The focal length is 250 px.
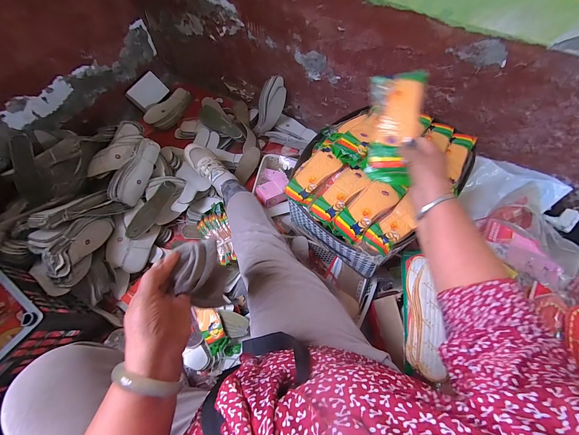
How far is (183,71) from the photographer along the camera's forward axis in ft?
3.831

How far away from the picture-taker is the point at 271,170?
926mm

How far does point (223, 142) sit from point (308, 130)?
36.4 centimetres

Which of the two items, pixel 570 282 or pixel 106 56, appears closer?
pixel 570 282

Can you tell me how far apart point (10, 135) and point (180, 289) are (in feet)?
2.912

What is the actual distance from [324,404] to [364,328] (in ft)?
2.017

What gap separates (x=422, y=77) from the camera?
459 mm

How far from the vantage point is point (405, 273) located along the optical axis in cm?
58.9

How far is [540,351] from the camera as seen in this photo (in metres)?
0.234

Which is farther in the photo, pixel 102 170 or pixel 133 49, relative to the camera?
pixel 133 49

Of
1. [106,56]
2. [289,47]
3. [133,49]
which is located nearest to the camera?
[289,47]

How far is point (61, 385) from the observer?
0.329 m

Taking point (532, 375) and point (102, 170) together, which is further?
point (102, 170)

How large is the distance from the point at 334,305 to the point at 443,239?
9.34 inches

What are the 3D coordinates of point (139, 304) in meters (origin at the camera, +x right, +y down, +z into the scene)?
(-0.170, 0.099, 0.284)

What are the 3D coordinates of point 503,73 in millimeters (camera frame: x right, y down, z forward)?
(564, -378, 659)

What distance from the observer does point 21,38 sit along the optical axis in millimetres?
718

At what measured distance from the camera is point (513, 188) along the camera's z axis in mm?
802

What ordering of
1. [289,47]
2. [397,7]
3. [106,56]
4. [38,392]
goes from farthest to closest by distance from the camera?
[106,56]
[289,47]
[397,7]
[38,392]

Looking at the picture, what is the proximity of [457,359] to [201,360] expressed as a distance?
2.145 feet

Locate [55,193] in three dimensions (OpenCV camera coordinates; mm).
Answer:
(-765, -78, 817)

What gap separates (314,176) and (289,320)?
0.337 meters

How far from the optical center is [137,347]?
0.886ft
